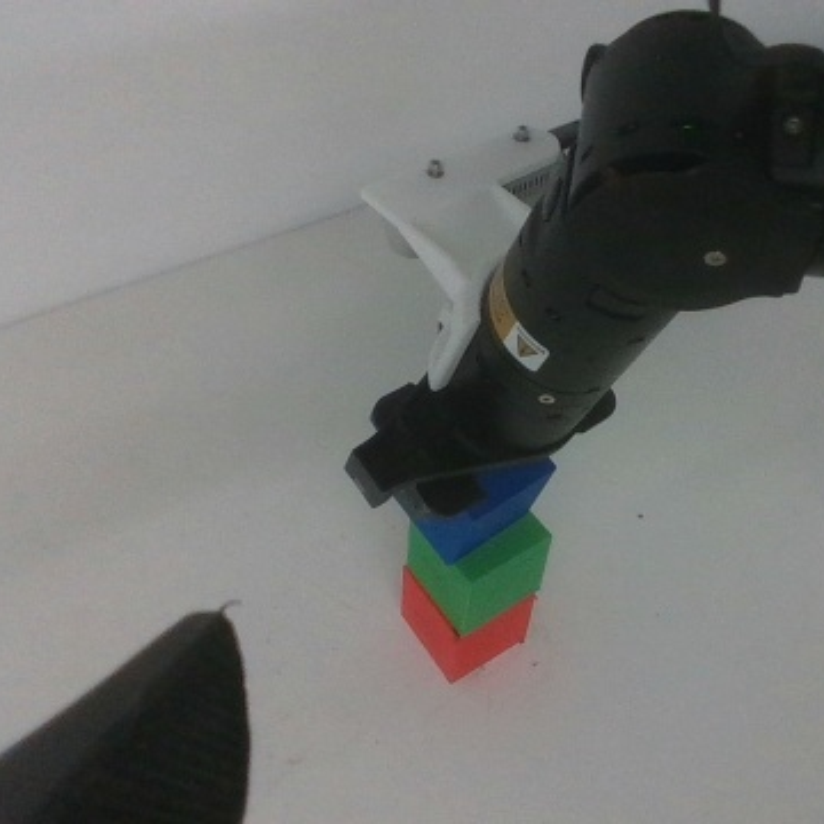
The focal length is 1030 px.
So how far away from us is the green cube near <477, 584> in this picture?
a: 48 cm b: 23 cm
a: 48 cm
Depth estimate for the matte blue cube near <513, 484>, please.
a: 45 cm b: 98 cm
a: 45 cm
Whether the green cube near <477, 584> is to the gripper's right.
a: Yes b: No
b: No
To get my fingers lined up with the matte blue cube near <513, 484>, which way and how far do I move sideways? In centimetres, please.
1 cm left
